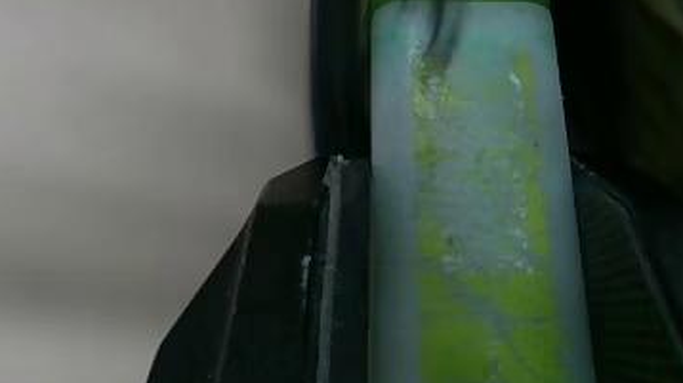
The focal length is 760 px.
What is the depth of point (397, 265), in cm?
7.9
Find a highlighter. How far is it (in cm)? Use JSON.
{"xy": [458, 218], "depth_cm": 8.1}
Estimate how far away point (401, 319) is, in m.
0.077
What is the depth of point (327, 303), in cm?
6.7
